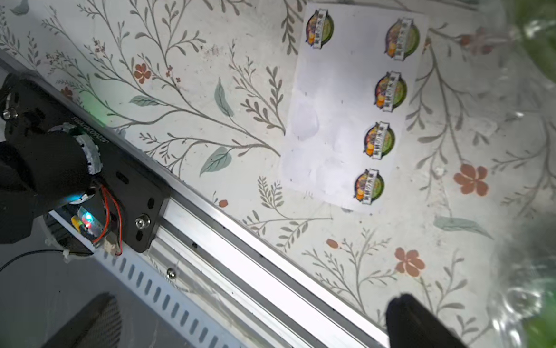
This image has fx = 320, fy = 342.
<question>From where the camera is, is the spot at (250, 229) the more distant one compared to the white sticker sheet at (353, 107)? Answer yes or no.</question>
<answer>yes</answer>
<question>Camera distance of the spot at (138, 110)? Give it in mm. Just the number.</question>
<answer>262</answer>
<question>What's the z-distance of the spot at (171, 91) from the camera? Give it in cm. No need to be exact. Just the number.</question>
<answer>25</answer>
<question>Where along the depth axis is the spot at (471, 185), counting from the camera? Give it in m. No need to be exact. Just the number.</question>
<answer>0.20</answer>
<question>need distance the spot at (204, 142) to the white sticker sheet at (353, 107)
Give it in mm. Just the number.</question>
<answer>118</answer>
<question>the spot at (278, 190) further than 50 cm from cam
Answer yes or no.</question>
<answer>no</answer>
